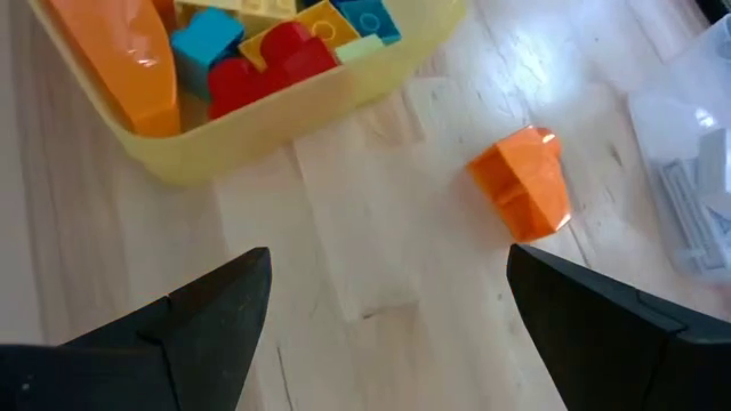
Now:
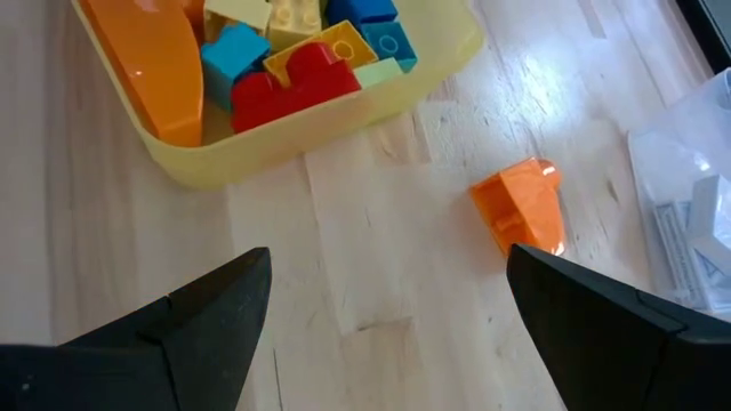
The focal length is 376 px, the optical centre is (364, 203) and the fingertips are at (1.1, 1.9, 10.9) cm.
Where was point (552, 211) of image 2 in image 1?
[555, 180]
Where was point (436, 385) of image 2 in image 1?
[449, 368]
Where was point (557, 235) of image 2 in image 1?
[563, 205]
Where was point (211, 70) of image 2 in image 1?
[184, 58]
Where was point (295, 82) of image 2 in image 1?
[271, 64]
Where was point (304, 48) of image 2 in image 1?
[278, 28]
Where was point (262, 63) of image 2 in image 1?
[237, 48]
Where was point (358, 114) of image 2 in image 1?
[343, 95]
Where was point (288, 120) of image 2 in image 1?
[267, 101]
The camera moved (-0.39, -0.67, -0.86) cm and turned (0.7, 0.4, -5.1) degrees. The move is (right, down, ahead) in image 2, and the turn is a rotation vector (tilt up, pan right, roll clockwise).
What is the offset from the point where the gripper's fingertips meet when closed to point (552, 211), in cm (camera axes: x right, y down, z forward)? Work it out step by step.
Same point in image 1: (555, 180)
Lens distortion: small
With the camera's turn undone = (555, 180) rotated by (-0.7, -0.4, 5.1) degrees = (553, 202)
Disparity in y = 202 - 211 = -9 px, too small to triangulate
Depth: about 23.7 cm
Right of the camera: about 12.0 cm
Down from the camera: about 0.5 cm
Offset = (right, down, depth) - fingertips = (12.0, 0.5, 23.7) - (1.1, 1.9, 10.9) = (10.9, -1.4, 12.8) cm
If I closed now, would that point be between the fingertips? no
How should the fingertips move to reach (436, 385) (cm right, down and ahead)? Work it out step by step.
Same point in image 1: (449, 368)
Lens distortion: small
With the camera's turn undone = (449, 368) rotated by (-0.7, -0.4, 5.1) degrees = (431, 380)
Disparity in x = 431 - 436 = -5 px, too small to triangulate
Depth: about 20.6 cm
Right of the camera = (x - centre x) * depth / focal length = (436 - 364) * 20.6 / 376 = 3.9 cm
Down from the camera = (y - centre y) * depth / focal length = (385 - 203) * 20.6 / 376 = 10.0 cm
Offset = (right, down, depth) - fingertips = (3.9, 10.0, 20.6) - (1.1, 1.9, 10.9) = (2.8, 8.1, 9.7) cm
If I closed now, would that point be between the fingertips? no
